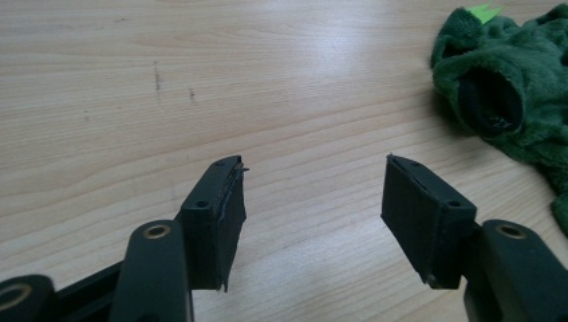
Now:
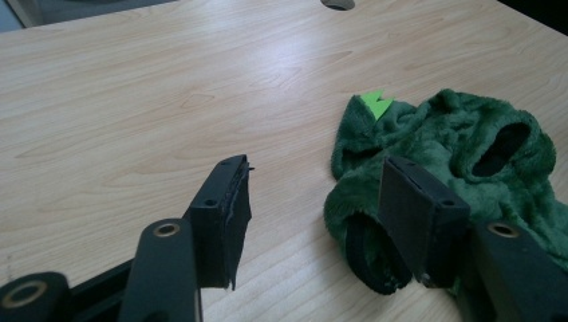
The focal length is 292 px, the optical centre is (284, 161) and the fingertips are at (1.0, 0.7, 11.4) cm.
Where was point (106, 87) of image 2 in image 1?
out of view
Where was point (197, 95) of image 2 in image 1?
out of view
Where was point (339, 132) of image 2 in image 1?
[440, 34]
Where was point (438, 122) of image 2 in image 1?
[554, 23]
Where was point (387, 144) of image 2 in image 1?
[491, 43]
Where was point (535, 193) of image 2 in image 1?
out of view
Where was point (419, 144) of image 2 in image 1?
[531, 38]
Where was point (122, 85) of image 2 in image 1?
out of view
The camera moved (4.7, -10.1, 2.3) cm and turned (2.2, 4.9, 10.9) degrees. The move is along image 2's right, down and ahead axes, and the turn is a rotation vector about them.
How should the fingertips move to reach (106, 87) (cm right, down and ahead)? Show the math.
In image 1: out of view, so can't triangulate
Depth by eye ≈ 27.0 cm
Right of the camera ≈ -16.6 cm
Down from the camera ≈ -6.9 cm
From the fingertips = (right, down, depth) − fingertips = (-16.6, -6.9, 27.0) − (1.0, 0.7, 11.4) = (-17.6, -7.6, 15.6) cm
Would closing now pinch that exact spot? no
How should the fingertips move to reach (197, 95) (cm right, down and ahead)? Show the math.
In image 1: out of view, so can't triangulate
Depth by eye ≈ 27.4 cm
Right of the camera = (x − centre x) × depth / focal length = (197 − 284) × 27.4 / 292 = -8.2 cm
Down from the camera = (y − centre y) × depth / focal length = (95 − 161) × 27.4 / 292 = -6.2 cm
From the fingertips = (right, down, depth) − fingertips = (-8.2, -6.2, 27.4) − (1.0, 0.7, 11.4) = (-9.2, -6.9, 16.0) cm
Would closing now pinch that exact spot? no
